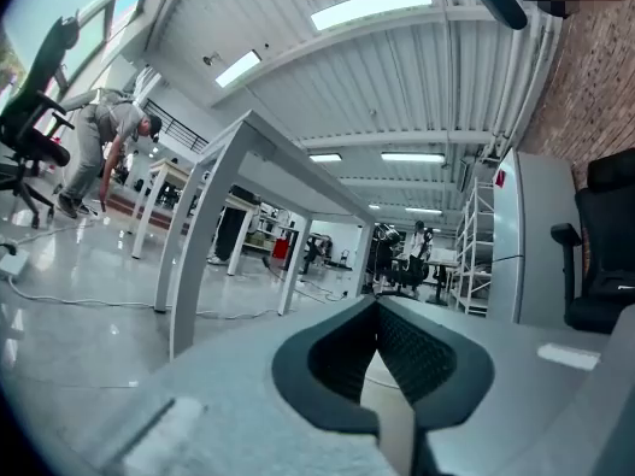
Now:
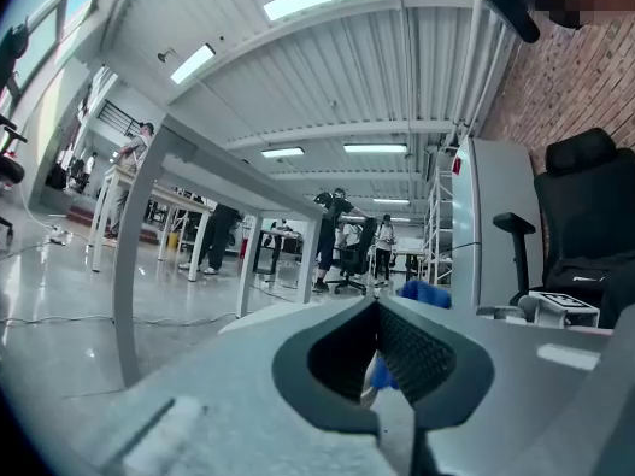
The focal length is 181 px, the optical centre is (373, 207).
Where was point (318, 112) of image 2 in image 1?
[358, 121]
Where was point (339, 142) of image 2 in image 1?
[376, 150]
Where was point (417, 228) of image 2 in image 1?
[447, 239]
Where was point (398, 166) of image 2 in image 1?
[433, 176]
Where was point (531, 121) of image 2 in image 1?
[573, 135]
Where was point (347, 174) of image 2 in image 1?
[381, 181]
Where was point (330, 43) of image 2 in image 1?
[374, 54]
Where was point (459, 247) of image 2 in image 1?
[499, 260]
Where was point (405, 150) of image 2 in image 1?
[442, 159]
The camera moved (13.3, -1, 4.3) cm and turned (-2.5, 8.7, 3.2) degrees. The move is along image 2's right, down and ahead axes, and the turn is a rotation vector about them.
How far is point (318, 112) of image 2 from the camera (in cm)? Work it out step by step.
Match in image 1: (358, 121)
Lens distortion: too large to triangulate
Depth: about 295.6 cm
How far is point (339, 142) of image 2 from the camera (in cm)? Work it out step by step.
Match in image 1: (376, 150)
Lens distortion: small
Corrected for the turn = (376, 150) rotated by (2.5, -8.7, -3.2) degrees = (345, 141)
Parallax in x = 345 - 339 = 6 px, too small to triangulate
Depth: about 372.8 cm
